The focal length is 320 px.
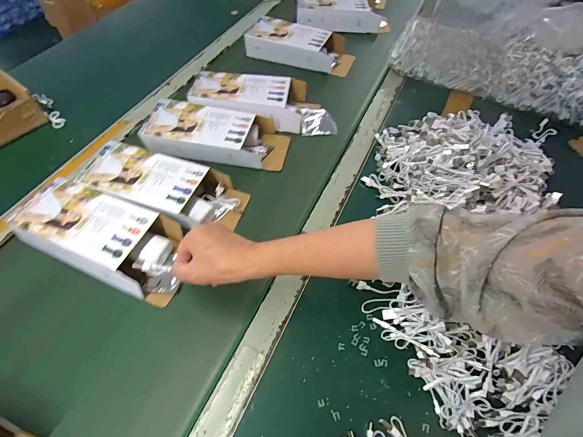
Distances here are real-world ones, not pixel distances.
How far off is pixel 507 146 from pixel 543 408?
369 millimetres

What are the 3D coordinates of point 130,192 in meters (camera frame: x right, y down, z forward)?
(-0.245, -0.040, 0.487)

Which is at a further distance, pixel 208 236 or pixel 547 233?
pixel 208 236

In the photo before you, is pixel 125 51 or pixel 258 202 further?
pixel 125 51

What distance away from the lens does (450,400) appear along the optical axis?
0.360 metres

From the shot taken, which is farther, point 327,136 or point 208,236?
point 327,136

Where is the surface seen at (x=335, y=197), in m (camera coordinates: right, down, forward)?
(0.075, -0.036, 0.545)

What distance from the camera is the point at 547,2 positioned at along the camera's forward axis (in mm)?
888

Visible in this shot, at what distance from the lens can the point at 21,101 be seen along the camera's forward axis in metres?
0.601

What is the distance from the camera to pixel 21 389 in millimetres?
362

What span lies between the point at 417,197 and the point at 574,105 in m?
0.415

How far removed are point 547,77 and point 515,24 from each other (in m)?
0.266

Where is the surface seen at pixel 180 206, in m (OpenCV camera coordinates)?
(-0.163, -0.018, 0.473)

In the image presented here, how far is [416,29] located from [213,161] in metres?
0.497

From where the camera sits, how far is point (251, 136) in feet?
1.951

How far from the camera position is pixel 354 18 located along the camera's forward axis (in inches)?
33.15

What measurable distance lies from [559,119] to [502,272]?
1.925ft

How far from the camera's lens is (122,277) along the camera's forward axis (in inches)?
16.67

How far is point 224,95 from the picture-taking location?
2.021ft

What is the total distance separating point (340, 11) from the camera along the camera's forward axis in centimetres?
82.9

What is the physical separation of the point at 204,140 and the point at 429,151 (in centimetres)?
37.6

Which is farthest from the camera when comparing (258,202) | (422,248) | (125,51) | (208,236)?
(125,51)

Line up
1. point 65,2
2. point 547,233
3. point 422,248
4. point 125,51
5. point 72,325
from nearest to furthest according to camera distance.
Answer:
point 547,233 < point 422,248 < point 72,325 < point 125,51 < point 65,2
